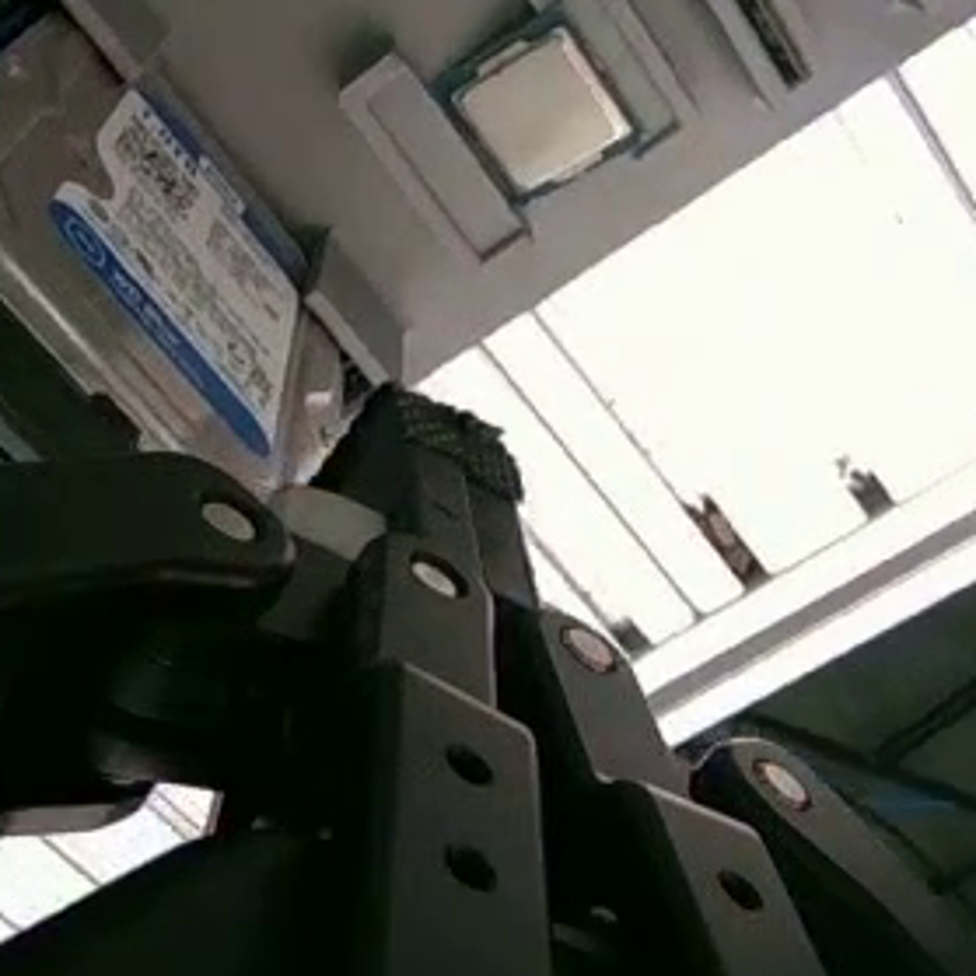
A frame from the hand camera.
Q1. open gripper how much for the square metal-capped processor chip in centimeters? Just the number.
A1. 3.1

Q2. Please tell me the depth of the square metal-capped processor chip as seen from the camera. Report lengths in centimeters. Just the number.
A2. 32.1

